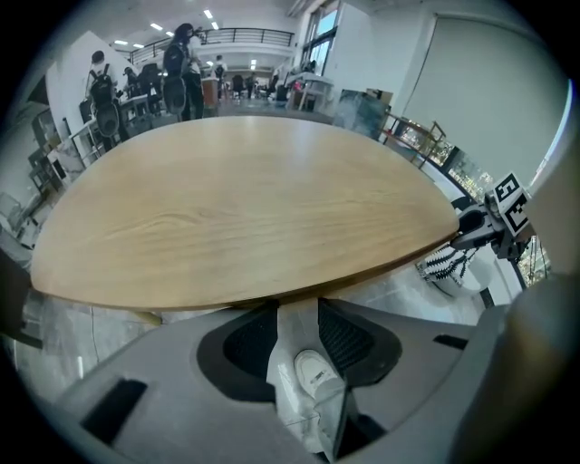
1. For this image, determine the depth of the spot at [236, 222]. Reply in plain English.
The range from the camera to the spot at [236, 222] is 8.7 centimetres.
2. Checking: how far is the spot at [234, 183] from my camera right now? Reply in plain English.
The z-distance from the camera to the spot at [234, 183] is 11.2 centimetres.
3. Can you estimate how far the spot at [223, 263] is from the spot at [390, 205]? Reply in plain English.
Straight-line distance, the spot at [390, 205] to the spot at [223, 263]: 16.3 centimetres.
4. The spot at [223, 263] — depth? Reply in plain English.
Measured from the camera, the spot at [223, 263] is 6.9 centimetres away.
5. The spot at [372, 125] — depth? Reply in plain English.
The range from the camera to the spot at [372, 125] is 136.5 centimetres.
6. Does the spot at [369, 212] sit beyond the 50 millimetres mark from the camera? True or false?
true
